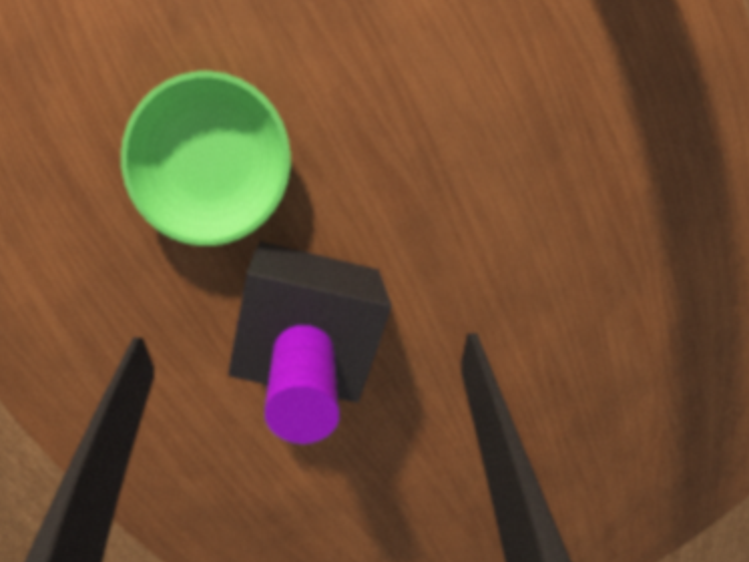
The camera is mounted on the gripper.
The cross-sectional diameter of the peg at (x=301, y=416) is 29 mm.
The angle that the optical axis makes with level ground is 67°.
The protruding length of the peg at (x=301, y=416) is 51 mm.
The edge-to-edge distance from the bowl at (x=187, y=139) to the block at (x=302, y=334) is 10 mm.
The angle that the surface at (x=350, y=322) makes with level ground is 0°.
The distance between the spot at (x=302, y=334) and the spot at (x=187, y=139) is 119 mm.
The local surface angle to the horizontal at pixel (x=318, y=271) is 90°.
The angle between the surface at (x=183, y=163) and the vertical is 90°.
